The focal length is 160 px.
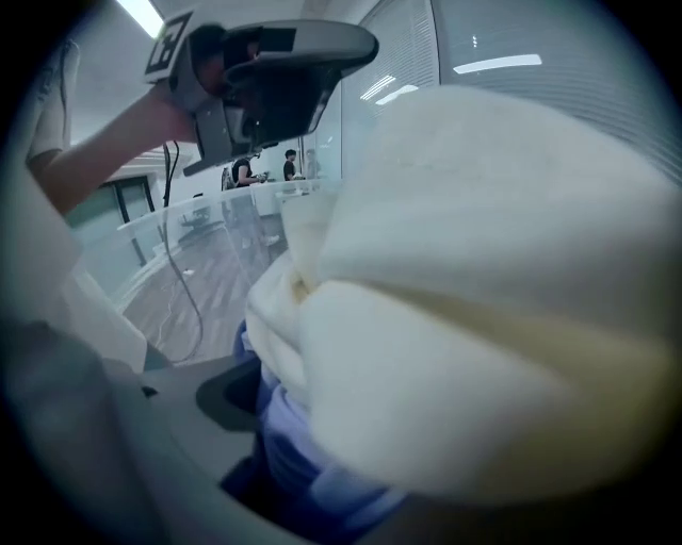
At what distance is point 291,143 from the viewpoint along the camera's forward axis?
10.185 feet
